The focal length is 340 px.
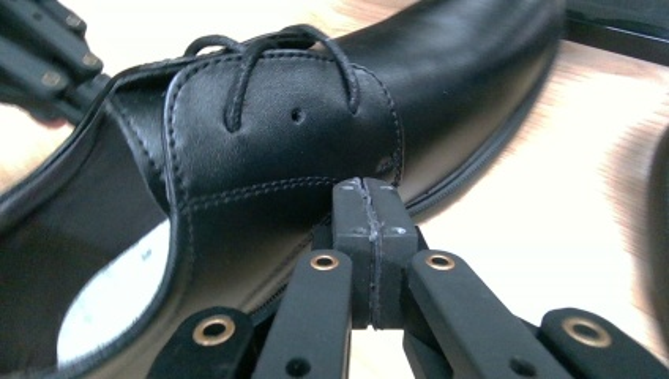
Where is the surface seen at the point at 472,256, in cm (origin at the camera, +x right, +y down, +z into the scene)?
(6.2, 3.0, 15.3)

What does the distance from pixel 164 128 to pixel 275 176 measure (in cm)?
2.8

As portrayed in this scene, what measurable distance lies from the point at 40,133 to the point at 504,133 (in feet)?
1.085

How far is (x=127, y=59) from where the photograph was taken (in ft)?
0.923

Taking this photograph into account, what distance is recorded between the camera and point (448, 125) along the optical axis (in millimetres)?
136

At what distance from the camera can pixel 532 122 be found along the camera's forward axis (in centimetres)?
17.4

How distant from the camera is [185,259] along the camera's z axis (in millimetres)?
80

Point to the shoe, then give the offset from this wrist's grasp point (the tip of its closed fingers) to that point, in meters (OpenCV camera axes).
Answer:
(276, 133), offset (-0.023, -0.021, -0.024)

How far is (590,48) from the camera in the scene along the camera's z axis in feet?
0.607

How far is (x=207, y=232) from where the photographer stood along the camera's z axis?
82mm

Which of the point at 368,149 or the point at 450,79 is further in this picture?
the point at 450,79

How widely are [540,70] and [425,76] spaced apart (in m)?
0.094

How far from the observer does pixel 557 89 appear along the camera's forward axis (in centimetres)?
17.9

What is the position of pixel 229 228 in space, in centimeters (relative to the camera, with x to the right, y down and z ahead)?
(-2.6, 1.0, 8.5)

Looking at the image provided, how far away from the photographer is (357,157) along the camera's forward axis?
10.6 cm

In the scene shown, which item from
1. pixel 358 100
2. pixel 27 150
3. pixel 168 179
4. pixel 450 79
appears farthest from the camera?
pixel 27 150

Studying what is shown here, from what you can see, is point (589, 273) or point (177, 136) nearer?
point (177, 136)

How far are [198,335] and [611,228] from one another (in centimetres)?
16.7
